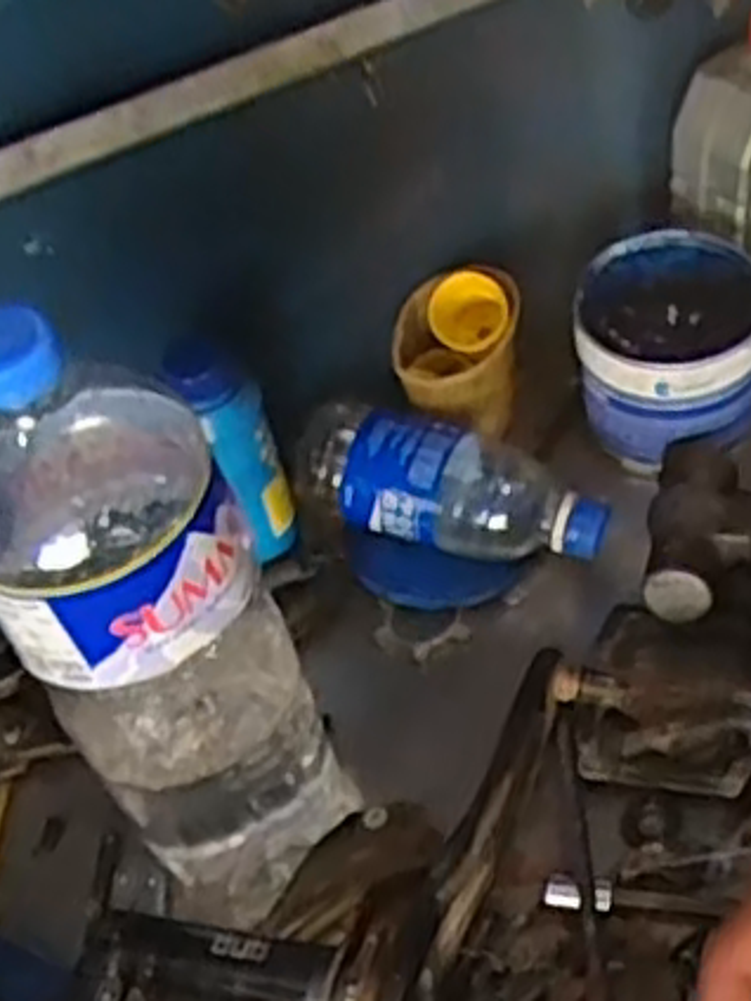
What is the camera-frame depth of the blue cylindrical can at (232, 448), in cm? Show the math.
Edges: (184, 339), (292, 548)
True size across the view ~ 11.7 cm
Size in pixels = sqrt((292 - 184)**2 + (548 - 339)**2) = 235 px
Focal length ~ 1330 px
Depth = focal length * true size / size in pixels = 1330 * 11.7 / 235 = 66.2 cm
